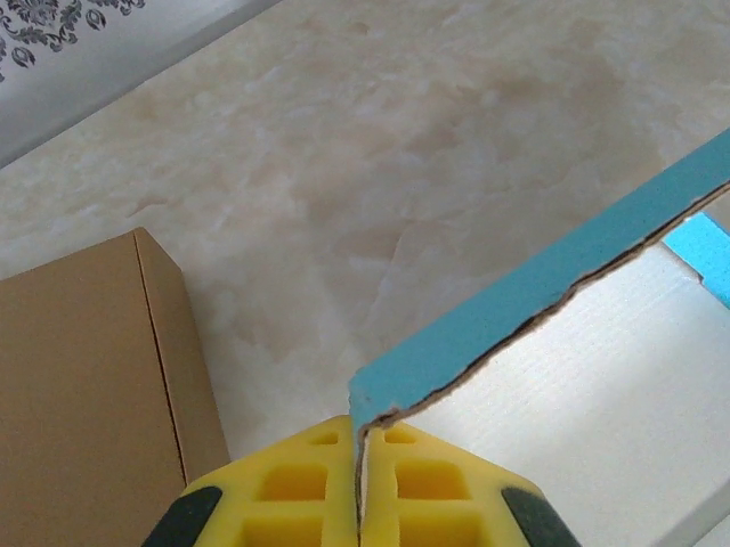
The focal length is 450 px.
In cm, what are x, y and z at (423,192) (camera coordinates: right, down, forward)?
(4.3, -5.6, 29.3)

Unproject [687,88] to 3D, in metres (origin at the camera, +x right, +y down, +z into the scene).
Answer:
(0.232, -0.133, 0.312)

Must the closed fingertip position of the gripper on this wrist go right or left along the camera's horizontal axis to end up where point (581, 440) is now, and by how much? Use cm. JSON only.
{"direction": "right", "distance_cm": 10.9}

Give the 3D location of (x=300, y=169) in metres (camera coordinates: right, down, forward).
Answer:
(-0.039, -0.075, 0.311)

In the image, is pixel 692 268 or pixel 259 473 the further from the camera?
pixel 692 268

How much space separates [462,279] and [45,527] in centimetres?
22.7

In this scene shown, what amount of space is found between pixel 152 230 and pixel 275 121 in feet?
0.39

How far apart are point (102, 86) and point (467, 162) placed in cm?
30.9

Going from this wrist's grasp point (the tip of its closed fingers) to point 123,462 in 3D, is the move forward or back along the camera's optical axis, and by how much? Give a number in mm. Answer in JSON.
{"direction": "forward", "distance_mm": 91}

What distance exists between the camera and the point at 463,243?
0.27m

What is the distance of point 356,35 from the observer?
0.37m

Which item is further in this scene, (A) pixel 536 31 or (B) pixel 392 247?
(A) pixel 536 31

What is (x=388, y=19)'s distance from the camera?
0.37 metres

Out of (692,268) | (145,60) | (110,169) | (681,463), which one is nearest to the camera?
(681,463)

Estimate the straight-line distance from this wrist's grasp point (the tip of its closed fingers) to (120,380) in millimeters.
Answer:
152

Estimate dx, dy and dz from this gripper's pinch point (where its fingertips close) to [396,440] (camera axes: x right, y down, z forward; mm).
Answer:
(6, -5, -12)

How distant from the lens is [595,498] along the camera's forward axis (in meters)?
0.21

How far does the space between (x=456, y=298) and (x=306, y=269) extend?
92mm

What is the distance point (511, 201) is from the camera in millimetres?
284

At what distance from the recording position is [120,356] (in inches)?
8.10

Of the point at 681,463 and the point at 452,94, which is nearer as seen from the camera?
the point at 681,463

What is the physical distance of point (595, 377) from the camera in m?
0.23

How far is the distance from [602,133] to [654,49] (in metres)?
0.10

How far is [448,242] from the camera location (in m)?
0.28

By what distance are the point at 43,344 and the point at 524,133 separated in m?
0.31

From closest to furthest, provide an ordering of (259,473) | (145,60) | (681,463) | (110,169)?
1. (259,473)
2. (681,463)
3. (110,169)
4. (145,60)

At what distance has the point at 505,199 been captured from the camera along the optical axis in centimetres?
28.4
